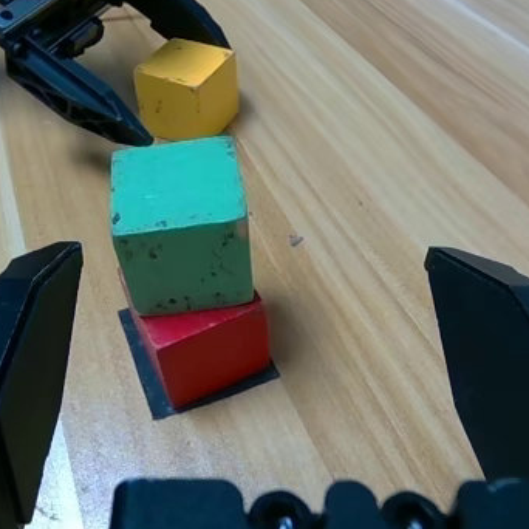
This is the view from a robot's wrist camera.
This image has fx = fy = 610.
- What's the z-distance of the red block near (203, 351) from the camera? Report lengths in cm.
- about 20.5 centimeters
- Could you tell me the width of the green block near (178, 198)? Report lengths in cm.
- about 3.8 centimeters
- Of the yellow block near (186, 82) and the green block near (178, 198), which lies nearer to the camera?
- the green block
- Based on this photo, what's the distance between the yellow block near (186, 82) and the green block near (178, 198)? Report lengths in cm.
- about 13.5 centimeters
